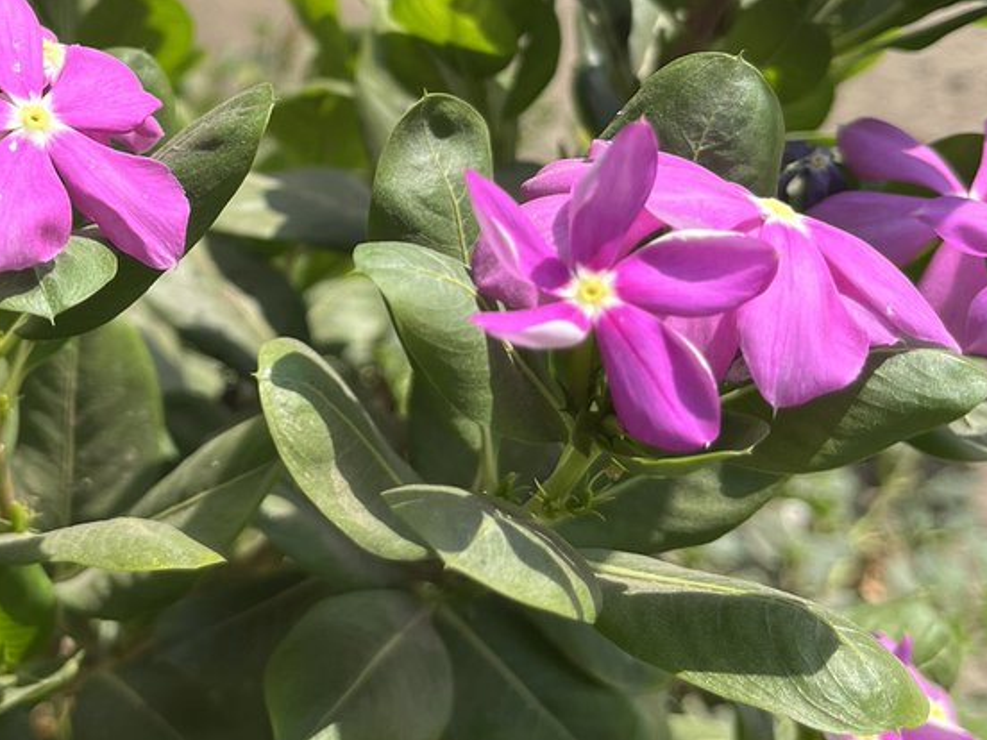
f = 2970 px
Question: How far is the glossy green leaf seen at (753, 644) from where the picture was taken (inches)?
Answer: It's roughly 14.8 in from the lens.

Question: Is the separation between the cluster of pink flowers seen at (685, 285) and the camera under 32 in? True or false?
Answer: True.

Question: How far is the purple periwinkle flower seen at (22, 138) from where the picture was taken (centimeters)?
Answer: That's 36.6 cm.

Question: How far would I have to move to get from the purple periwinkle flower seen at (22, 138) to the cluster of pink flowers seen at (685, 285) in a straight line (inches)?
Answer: Estimated: 3.2 in.

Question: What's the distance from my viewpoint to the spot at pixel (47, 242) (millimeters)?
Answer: The spot at pixel (47, 242) sits about 361 mm away.

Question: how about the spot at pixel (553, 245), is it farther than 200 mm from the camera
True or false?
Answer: True.

